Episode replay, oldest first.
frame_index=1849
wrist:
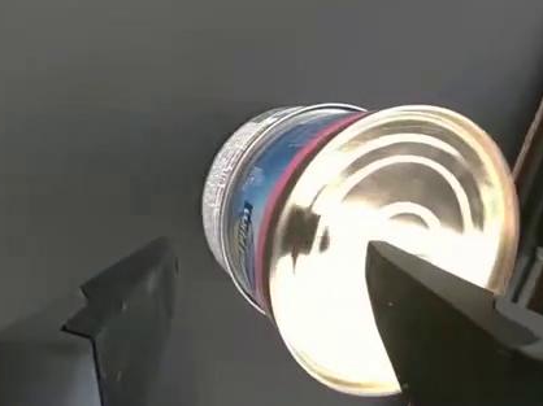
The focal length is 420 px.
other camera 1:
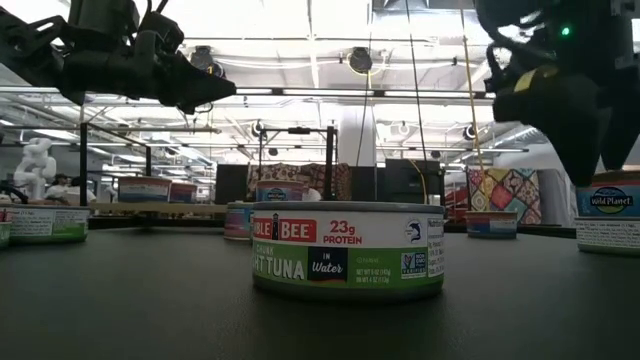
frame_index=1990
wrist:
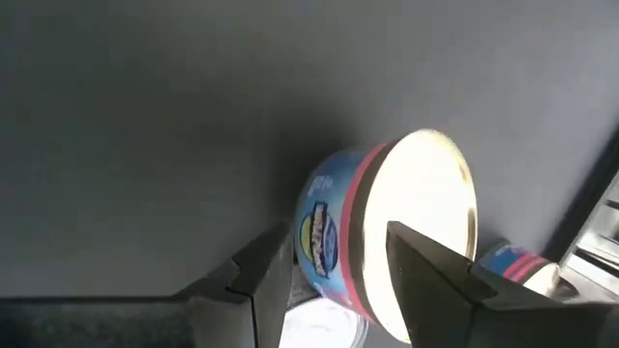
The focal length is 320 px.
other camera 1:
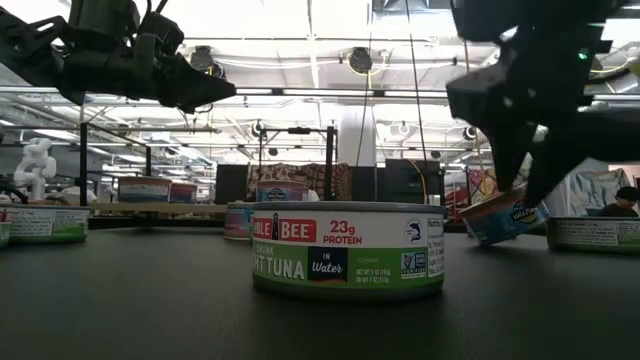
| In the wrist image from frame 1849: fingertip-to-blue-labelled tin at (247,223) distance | 2.0 centimetres. |
